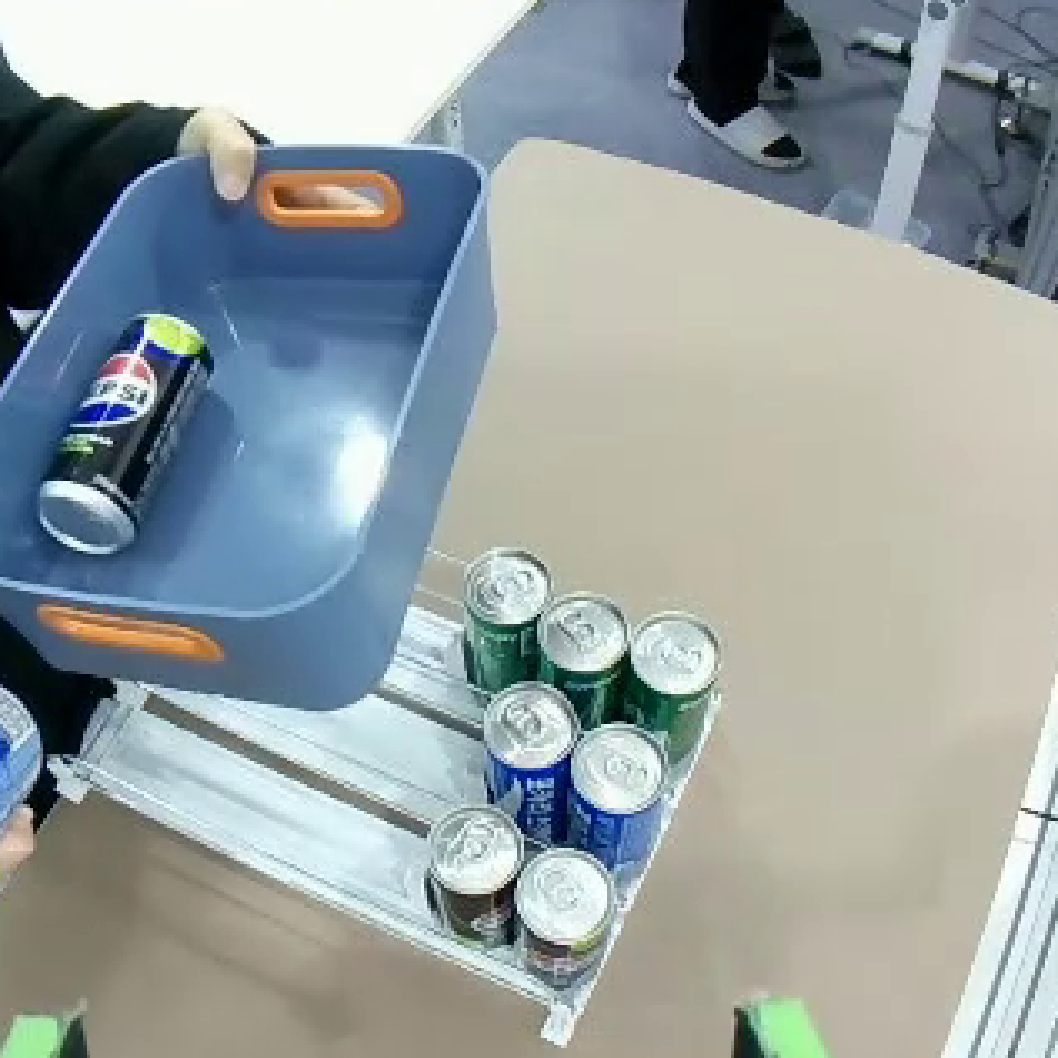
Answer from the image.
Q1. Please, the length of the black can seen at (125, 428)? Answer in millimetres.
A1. 127 mm

